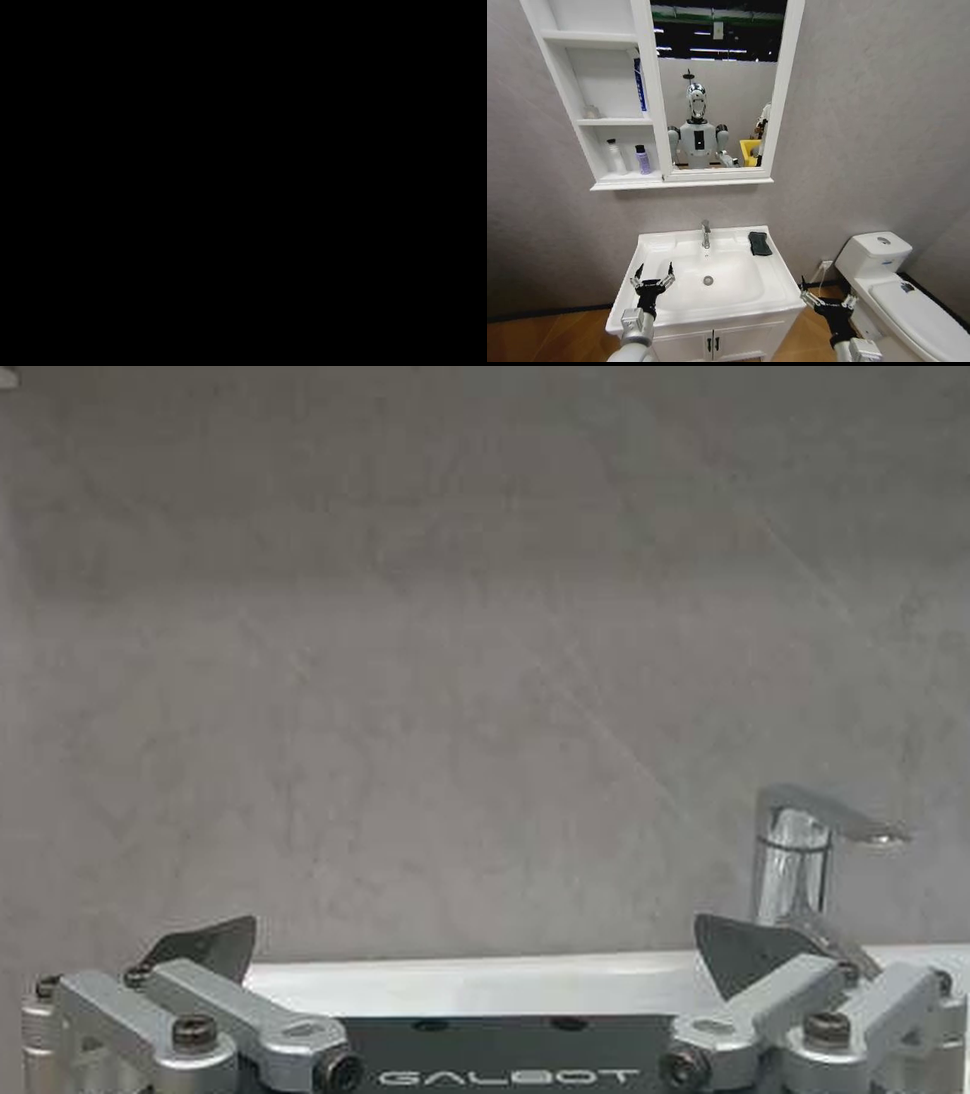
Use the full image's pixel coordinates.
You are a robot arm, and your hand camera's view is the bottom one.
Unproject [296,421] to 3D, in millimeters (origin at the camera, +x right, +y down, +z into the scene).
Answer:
(-113, -184, 558)

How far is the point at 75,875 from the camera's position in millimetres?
596

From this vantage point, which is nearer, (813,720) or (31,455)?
(31,455)

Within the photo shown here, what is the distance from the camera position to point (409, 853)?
60.6 centimetres

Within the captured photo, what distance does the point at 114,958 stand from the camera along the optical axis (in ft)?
1.989

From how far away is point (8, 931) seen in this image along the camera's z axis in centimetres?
60.0

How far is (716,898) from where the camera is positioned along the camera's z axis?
0.625 meters

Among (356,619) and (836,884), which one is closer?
(356,619)

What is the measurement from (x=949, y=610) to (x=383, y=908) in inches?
15.83

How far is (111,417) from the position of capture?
55.2cm

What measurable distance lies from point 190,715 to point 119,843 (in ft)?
0.316

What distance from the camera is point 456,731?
23.44 inches

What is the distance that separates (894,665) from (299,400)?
0.402 metres

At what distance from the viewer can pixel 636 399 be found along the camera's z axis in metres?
0.569

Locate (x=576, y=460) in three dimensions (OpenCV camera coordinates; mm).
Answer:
(55, -162, 573)

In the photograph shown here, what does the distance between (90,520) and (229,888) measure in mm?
245
